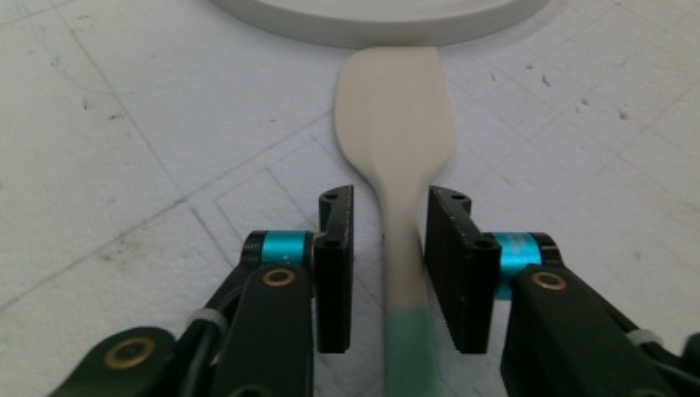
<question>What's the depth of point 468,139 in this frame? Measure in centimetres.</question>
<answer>Approx. 13.2 centimeters</answer>
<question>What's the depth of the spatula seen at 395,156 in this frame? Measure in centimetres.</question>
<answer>Approx. 12.2 centimeters</answer>
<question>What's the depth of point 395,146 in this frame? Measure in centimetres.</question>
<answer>Approx. 12.6 centimeters</answer>
